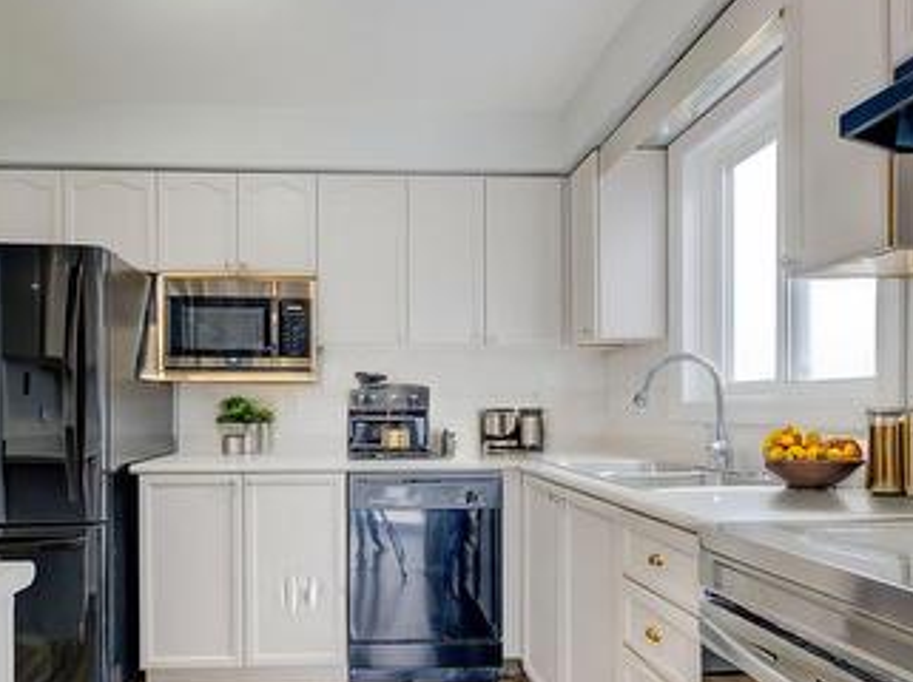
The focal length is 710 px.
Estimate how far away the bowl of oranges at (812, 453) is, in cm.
165.7
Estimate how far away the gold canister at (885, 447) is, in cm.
153.6
